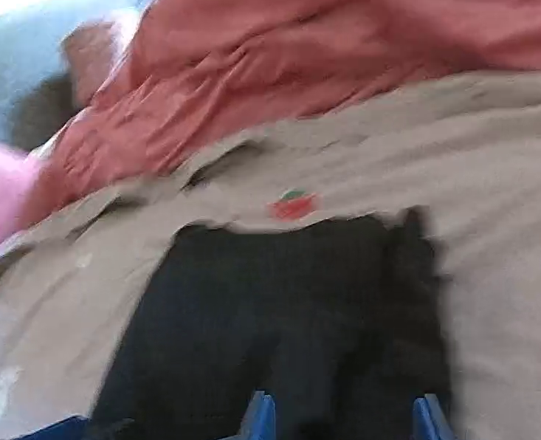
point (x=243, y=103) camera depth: 0.63 metres
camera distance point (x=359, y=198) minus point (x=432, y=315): 0.18 metres
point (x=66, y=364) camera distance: 0.39 metres
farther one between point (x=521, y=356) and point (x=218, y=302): point (x=218, y=302)
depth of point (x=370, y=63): 0.57 metres
